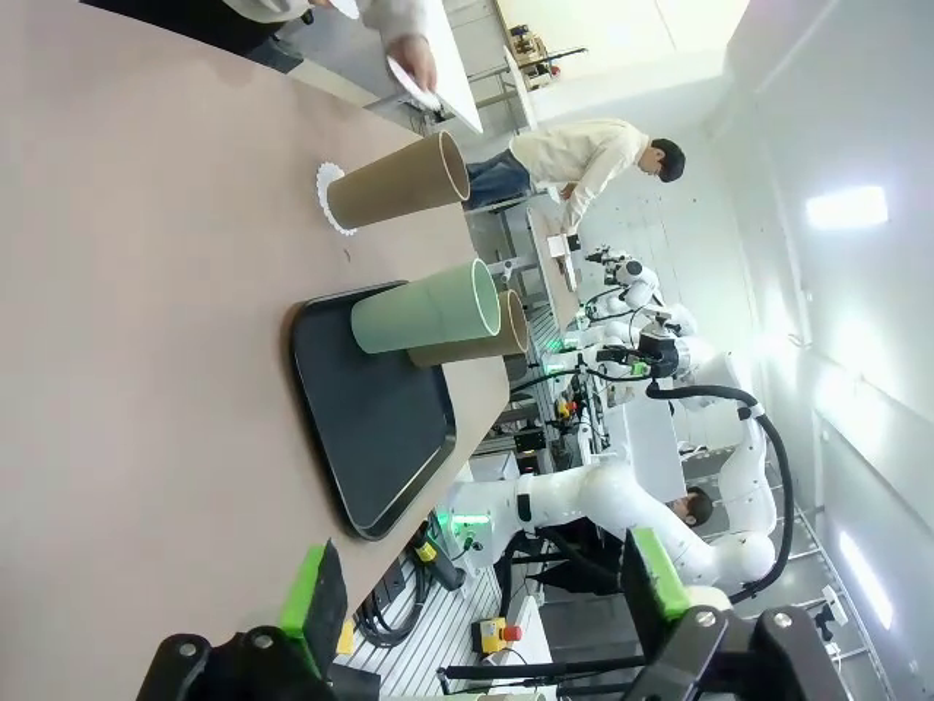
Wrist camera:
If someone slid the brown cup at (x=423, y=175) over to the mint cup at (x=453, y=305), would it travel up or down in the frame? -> down
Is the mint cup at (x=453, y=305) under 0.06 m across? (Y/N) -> N
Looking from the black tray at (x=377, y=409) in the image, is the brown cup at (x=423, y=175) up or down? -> up
